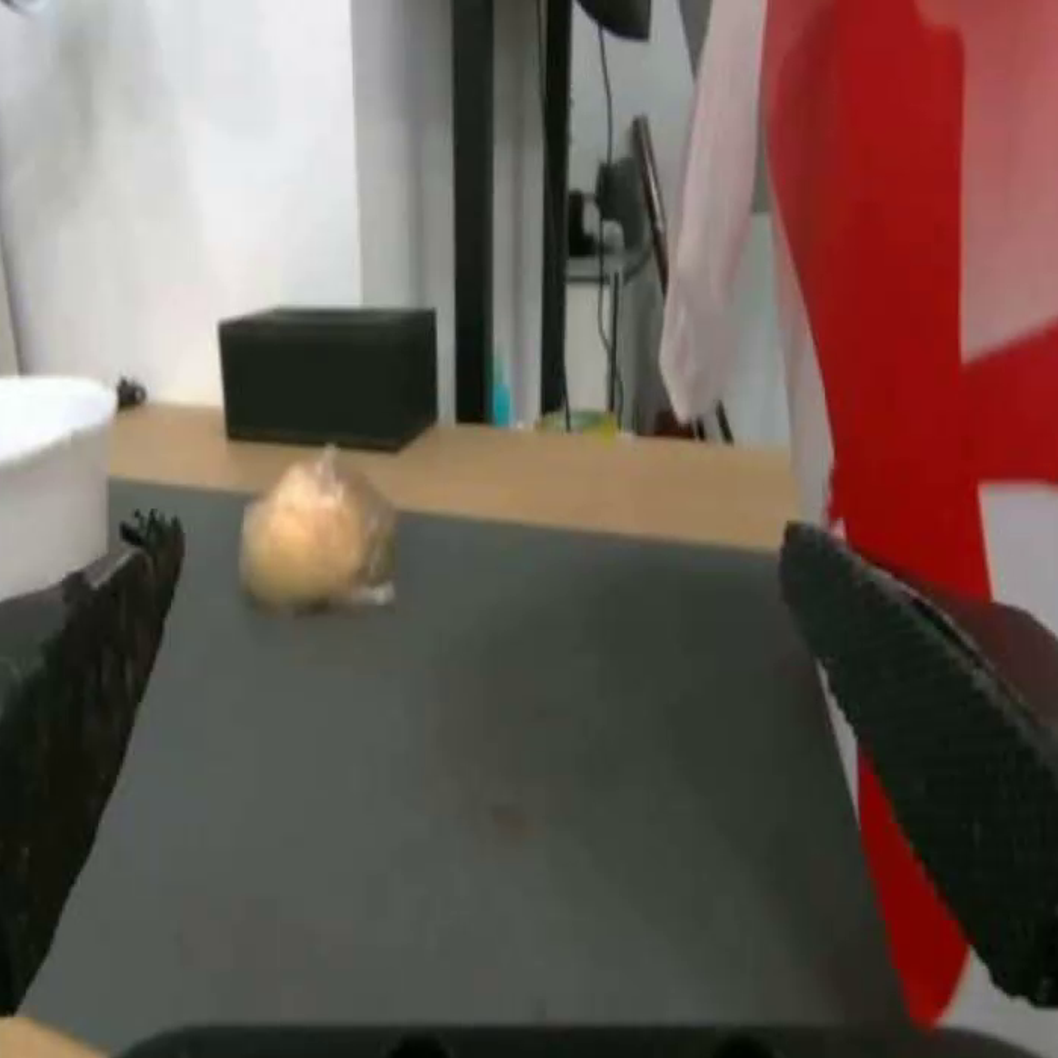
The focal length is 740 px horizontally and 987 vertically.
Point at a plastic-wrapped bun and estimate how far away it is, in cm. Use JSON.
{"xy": [317, 547], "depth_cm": 43.2}
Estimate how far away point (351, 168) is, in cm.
81.8
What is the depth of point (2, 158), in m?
0.972
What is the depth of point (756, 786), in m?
0.325
